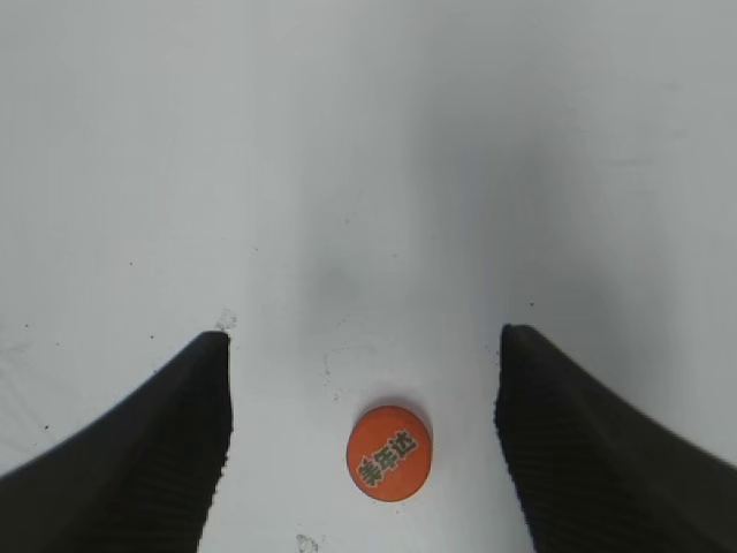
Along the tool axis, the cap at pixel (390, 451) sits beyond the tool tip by 1.3 inches.
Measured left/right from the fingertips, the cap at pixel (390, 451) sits 0.3 inches to the right.
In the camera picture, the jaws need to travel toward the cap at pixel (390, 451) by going down.
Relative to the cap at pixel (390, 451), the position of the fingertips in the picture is higher.
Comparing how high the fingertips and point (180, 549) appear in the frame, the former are higher.
